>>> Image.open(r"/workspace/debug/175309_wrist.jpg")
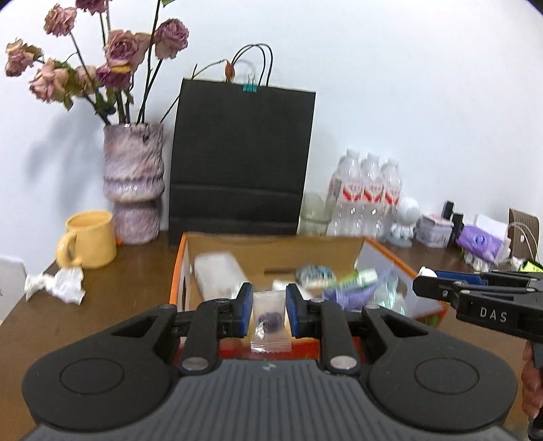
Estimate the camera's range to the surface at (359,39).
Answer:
486 millimeters
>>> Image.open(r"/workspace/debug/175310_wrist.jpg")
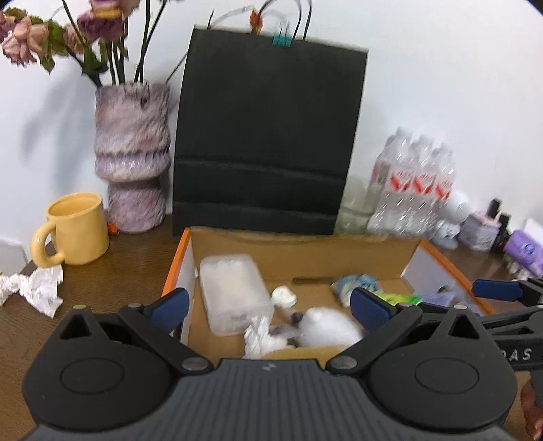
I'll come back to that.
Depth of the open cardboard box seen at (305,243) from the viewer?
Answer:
307 millimeters
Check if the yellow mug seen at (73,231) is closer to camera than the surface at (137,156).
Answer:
yes
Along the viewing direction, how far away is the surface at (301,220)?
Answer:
392 millimeters
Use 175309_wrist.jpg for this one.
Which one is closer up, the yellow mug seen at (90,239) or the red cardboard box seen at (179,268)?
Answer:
the red cardboard box
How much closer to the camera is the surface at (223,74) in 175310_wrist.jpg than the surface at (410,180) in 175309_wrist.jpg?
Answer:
365 millimeters
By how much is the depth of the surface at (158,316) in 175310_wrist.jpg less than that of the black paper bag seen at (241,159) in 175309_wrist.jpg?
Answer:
352 millimeters
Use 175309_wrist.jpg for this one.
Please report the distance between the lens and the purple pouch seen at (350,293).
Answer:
306 millimeters
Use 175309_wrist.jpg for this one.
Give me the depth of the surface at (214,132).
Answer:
428 millimeters
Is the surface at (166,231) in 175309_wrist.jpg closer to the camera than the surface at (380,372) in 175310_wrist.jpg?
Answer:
no
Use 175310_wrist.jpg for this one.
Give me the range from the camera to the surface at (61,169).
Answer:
420 millimeters
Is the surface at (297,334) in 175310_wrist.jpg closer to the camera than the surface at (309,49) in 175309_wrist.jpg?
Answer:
yes
